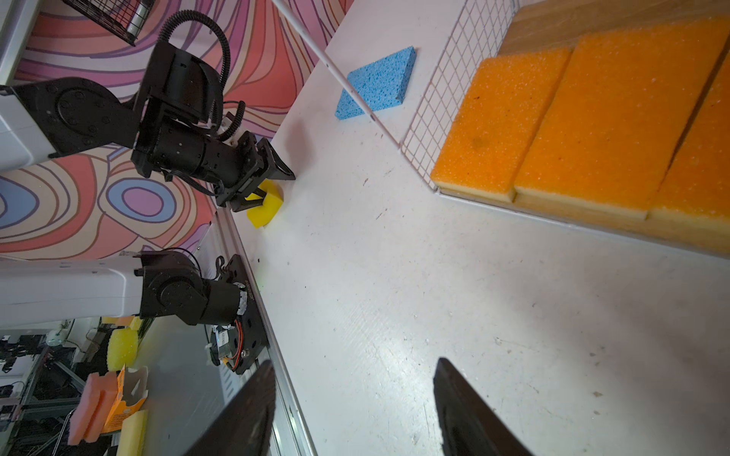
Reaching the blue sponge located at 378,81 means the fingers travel 4.4 cm to the right, 9.7 cm up and 34.8 cm forward.
